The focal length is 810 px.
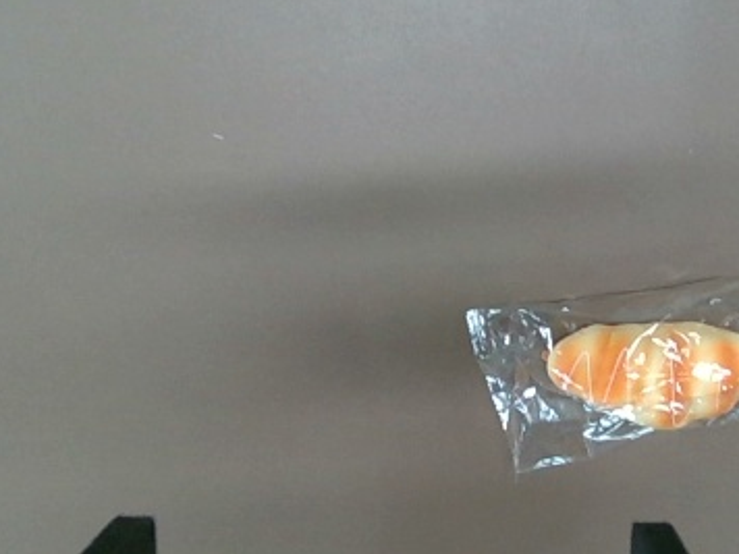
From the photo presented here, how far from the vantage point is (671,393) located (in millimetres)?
444

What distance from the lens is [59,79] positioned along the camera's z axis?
1.559 feet

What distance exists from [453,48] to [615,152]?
11.0cm

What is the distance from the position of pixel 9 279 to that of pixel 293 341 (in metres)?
0.176

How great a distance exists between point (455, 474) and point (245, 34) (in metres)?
0.294

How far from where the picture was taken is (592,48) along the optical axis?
435 mm

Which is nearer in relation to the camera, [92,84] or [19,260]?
[92,84]

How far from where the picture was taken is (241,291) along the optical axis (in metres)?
0.495

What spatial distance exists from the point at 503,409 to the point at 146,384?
22.1cm

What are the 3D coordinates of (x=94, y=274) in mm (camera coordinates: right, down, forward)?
(-164, -2, 503)

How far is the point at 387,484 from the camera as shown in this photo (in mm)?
517

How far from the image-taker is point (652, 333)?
0.450m

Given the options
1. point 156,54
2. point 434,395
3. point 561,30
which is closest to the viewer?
point 561,30

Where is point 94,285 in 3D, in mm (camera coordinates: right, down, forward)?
(-165, 4, 505)

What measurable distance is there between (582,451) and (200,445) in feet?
0.781

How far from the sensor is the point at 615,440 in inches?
19.14

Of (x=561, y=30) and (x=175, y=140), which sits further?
(x=175, y=140)

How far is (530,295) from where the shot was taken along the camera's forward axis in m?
0.475

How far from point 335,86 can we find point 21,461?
313 mm

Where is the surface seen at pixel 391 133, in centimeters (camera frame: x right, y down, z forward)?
(1.3, -8.3, 46.1)

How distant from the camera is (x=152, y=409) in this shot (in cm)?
52.1

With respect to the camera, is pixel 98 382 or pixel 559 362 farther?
pixel 98 382

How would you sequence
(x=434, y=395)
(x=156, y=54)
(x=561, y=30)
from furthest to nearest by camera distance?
(x=434, y=395), (x=156, y=54), (x=561, y=30)
